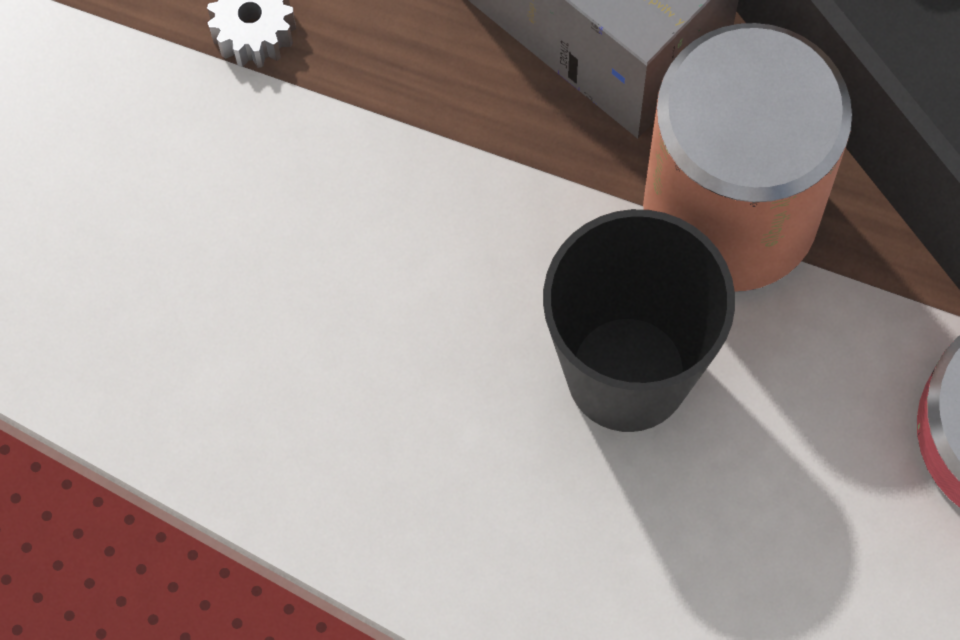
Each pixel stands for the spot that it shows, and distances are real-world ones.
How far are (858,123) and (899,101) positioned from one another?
47 millimetres

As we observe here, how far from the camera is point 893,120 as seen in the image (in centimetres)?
94.5

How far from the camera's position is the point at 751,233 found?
3.017 feet

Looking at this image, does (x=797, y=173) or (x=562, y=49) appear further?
(x=562, y=49)

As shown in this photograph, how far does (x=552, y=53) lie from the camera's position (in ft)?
3.31

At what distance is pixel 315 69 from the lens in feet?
3.36

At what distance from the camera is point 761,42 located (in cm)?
90.4

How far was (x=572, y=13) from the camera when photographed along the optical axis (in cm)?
95.6

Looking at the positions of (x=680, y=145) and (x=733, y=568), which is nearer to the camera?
(x=680, y=145)

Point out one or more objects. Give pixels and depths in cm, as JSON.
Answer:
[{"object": "gear", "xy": [252, 35], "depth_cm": 101.1}, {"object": "can", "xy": [749, 145], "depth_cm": 89.1}]

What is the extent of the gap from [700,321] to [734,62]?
10.5 centimetres

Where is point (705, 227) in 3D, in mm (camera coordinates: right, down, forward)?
(88, -36, 925)

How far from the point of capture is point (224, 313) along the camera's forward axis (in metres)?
0.99

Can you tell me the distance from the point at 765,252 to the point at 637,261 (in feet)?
0.17

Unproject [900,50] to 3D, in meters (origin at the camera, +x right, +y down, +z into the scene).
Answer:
(0.182, -0.116, 1.020)

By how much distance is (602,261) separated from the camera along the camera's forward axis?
92.9 cm

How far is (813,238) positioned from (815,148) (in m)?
0.10
